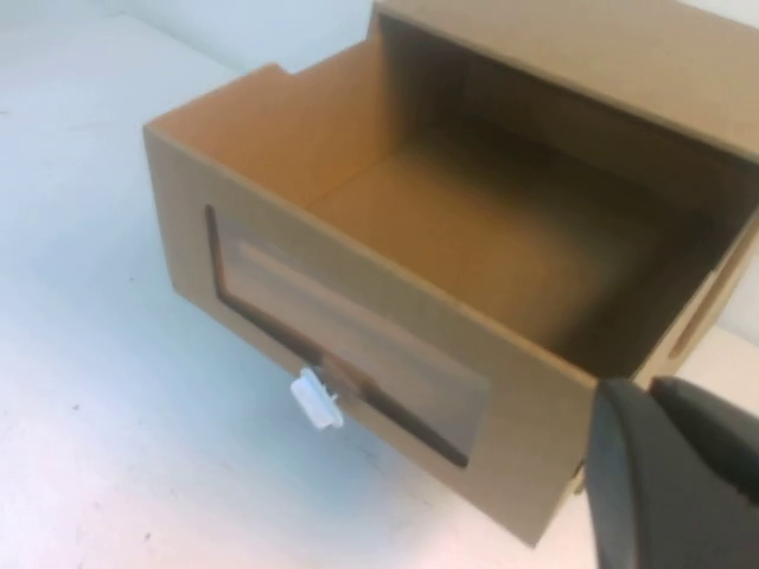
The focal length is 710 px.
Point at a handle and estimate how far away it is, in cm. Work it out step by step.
Position in the image: (317, 402)
Opposite edges: (300, 374), (335, 427)
Size in the image = √((335 - 300)² + (427 - 374)²) = 64 px
Physical size ≈ 3.6 cm
Distance from the camera = focal length × physical size / size in the image = 710 × 3.6 / 64 = 39.9 cm
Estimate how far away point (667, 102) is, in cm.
42.7
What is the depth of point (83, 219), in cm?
71.5
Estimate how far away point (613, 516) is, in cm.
10.3
